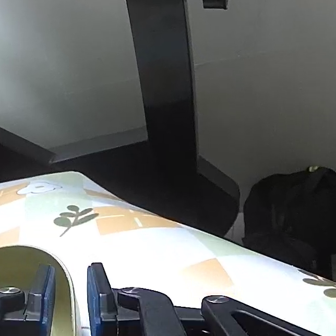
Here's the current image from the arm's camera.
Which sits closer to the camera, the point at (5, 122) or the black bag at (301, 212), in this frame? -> The closer one is the black bag at (301, 212).
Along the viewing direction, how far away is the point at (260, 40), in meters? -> I'd say 0.610 meters.
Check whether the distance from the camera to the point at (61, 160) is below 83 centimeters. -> Yes
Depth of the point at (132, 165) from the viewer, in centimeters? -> The point at (132, 165) sits about 49.5 centimeters away.
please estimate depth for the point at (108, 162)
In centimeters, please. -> The depth is 50.4 centimeters.
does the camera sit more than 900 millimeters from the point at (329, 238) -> No
